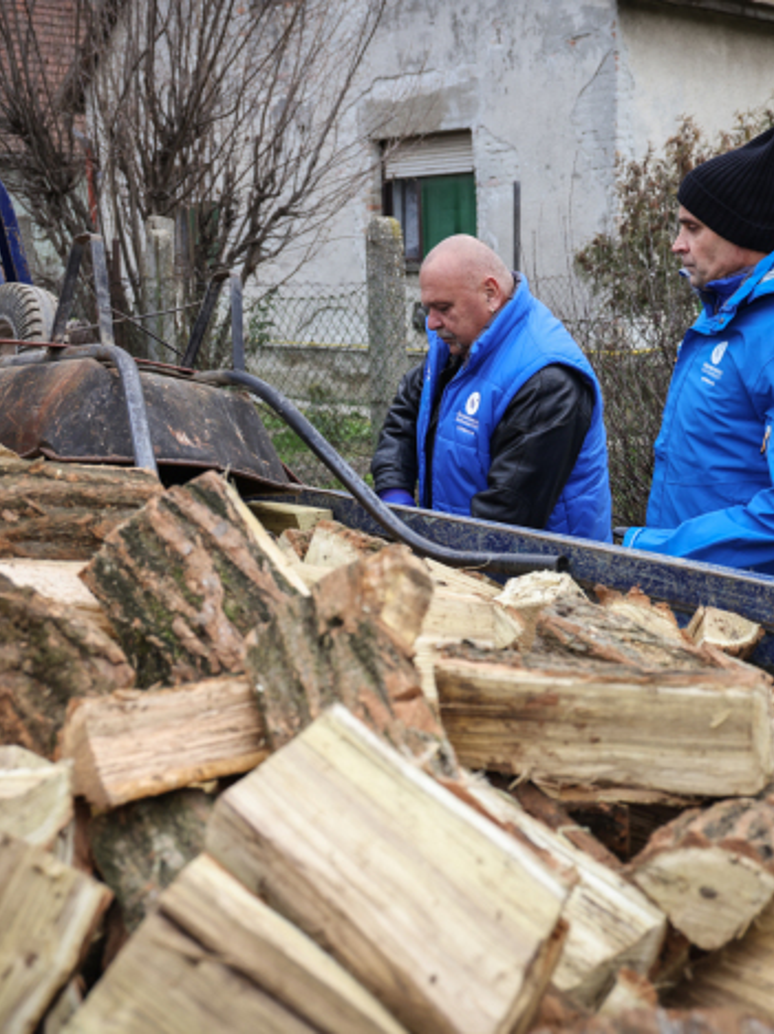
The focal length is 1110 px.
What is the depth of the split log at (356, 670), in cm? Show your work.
Edges: (399, 544), (399, 751)
Physical size ~ 27.3 cm
Apparent size = 751 - 544 = 207 px
Depth = focal length * physical size / apparent size = 1110 * 27.3 / 207 = 146.4 cm
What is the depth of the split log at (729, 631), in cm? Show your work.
Edges: (690, 620), (758, 642)
Physical size ~ 13.8 cm
Apparent size = sqrt((758 - 690)**2 + (642 - 620)**2) = 71 px
Depth = focal length * physical size / apparent size = 1110 * 13.8 / 71 = 215.7 cm
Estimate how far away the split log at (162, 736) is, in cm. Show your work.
Edges: (55, 756), (255, 699)
Physical size ~ 26.6 cm
Apparent size = sqrt((255 - 55)**2 + (756 - 699)**2) = 208 px
Depth = focal length * physical size / apparent size = 1110 * 26.6 / 208 = 142.0 cm
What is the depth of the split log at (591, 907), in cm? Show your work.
Edges: (459, 780), (665, 928)
Physical size ~ 29.1 cm
Apparent size = sqrt((665 - 459)**2 + (928 - 780)**2) = 254 px
Depth = focal length * physical size / apparent size = 1110 * 29.1 / 254 = 127.2 cm
